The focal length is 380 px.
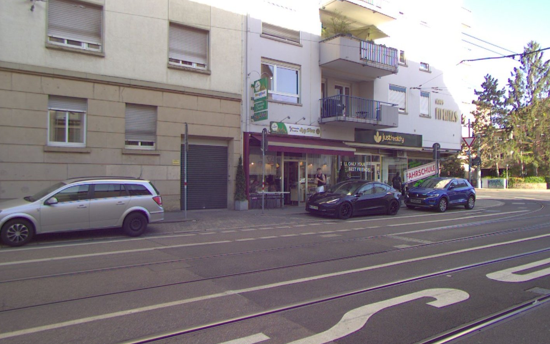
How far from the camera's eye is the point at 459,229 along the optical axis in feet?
35.0

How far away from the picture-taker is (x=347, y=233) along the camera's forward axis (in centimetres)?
968

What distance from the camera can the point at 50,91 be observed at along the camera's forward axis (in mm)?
12293

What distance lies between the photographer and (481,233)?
9.87 metres

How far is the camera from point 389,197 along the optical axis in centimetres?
1659

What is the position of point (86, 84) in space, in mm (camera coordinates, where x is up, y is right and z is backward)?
(2903, -6508, -12923)

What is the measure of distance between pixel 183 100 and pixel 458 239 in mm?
10721

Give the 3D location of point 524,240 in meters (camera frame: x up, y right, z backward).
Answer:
(-1.49, 5.68, -9.03)

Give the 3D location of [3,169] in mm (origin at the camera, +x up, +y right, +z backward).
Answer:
(59, -8424, -11515)

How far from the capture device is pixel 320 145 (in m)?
18.2

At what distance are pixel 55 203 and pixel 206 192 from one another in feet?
24.5

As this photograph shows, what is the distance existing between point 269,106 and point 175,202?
6041 mm

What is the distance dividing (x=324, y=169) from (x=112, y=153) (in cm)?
1106

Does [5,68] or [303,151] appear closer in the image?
[5,68]

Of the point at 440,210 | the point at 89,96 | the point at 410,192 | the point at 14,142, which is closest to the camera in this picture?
the point at 14,142

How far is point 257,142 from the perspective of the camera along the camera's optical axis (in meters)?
17.6

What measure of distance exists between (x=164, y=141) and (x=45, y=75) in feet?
14.7

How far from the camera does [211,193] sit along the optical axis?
16.2 metres

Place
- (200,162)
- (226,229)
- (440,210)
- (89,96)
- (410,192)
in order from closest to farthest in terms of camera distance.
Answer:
(226,229) → (89,96) → (200,162) → (440,210) → (410,192)

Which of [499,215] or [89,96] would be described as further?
[499,215]

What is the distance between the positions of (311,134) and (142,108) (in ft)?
27.2

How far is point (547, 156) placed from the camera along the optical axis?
5430 cm

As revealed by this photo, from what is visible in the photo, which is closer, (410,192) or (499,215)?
(499,215)
